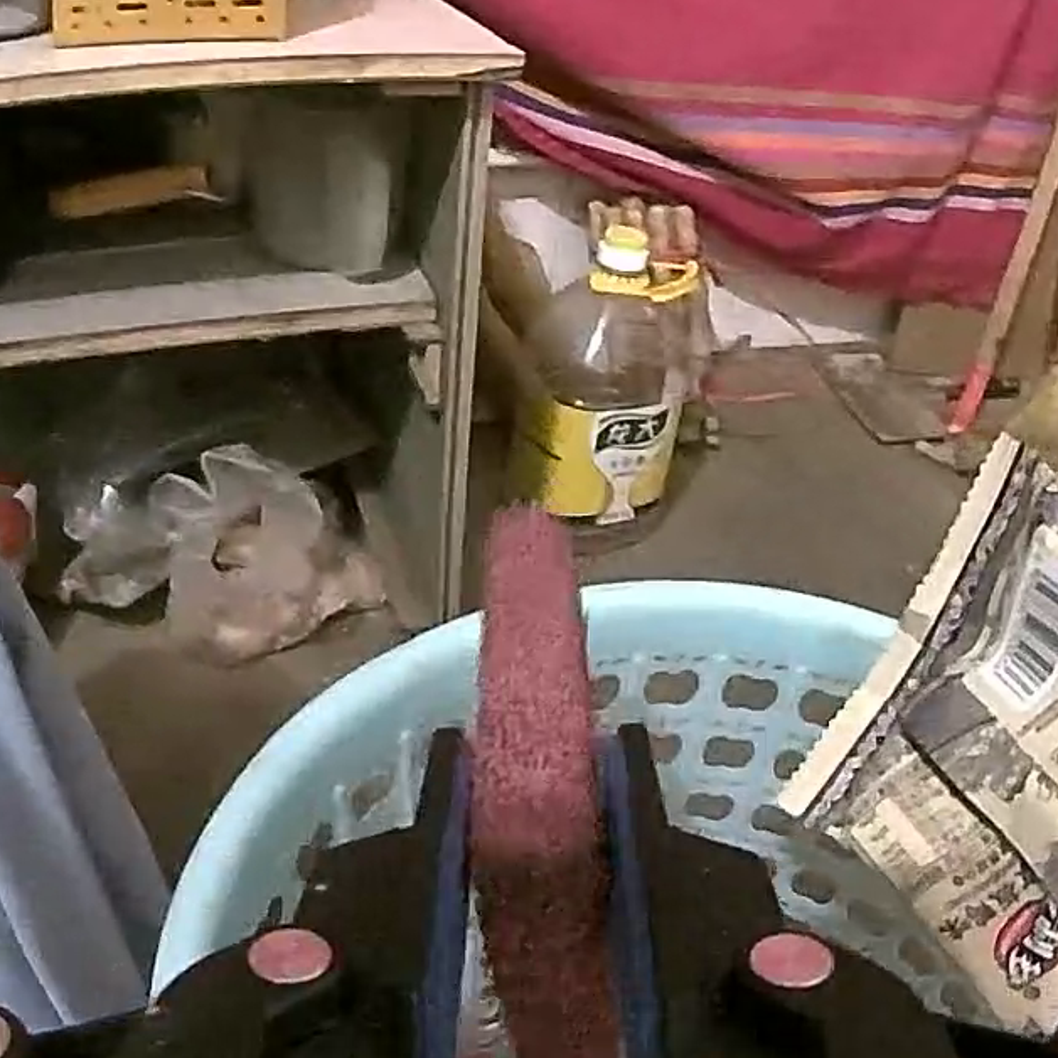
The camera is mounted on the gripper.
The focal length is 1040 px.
Does the oil bottle at column 597, row 448 need to move down or up in the image so that it reaches the light blue plastic basket at column 278, row 821? Answer: down
hey, quick one: if someone slid the oil bottle at column 597, row 448 over to the light blue plastic basket at column 278, row 821, would it be getting closer to the camera or farther from it? Answer: closer
The light blue plastic basket at column 278, row 821 is the target. Which way does the oil bottle at column 597, row 448 have to move in the image to reach it, right or left? Answer: left
Does the width of the oil bottle at column 597, row 448 exceed 300 mm? Answer: No
